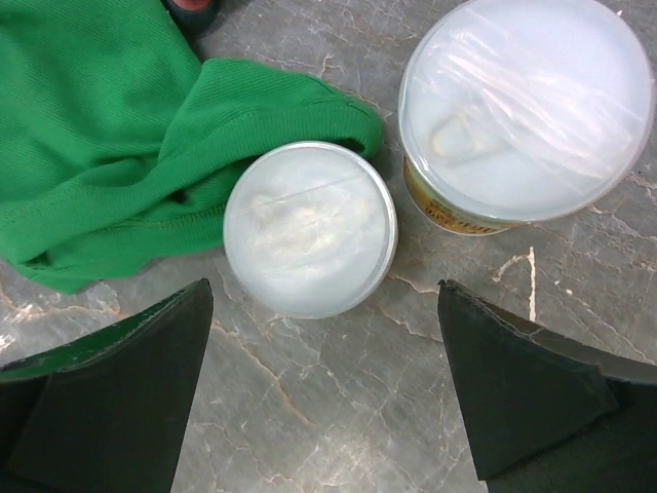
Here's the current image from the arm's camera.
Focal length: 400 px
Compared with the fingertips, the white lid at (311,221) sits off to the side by 0.4 cm left.
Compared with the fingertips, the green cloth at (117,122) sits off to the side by 10.9 cm left.
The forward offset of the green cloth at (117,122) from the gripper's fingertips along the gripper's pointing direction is 10.3 cm.
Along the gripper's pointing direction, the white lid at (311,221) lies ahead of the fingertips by 2.2 cm.
